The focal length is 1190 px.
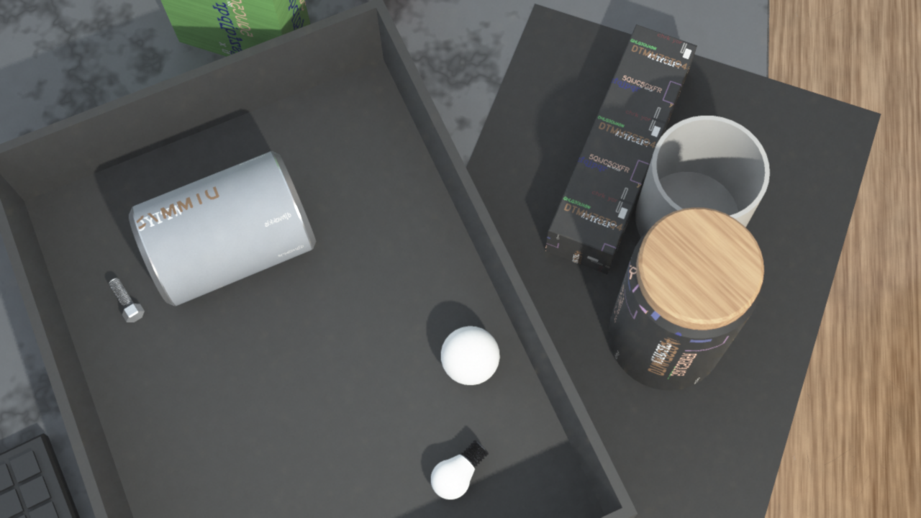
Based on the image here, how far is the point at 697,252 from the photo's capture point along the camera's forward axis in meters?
0.700

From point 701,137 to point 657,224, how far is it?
0.464 feet

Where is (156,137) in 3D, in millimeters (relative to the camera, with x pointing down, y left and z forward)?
(-90, 223, 874)

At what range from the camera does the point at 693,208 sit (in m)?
0.710

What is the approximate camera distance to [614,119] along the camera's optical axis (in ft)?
2.793

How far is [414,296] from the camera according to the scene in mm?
845

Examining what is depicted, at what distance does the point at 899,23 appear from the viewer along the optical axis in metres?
1.673

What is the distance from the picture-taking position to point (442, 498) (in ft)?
2.603

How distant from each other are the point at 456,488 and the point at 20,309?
1.113 ft

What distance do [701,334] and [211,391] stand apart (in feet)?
1.115

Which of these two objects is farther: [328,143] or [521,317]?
[328,143]

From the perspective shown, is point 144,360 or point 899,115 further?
point 899,115

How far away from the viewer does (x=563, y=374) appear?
0.749 m

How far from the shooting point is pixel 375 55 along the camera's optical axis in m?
0.903

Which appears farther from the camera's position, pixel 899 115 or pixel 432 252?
pixel 899 115

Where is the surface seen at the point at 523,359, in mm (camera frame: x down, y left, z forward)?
(70, -44, 827)

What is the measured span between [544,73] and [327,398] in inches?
11.79
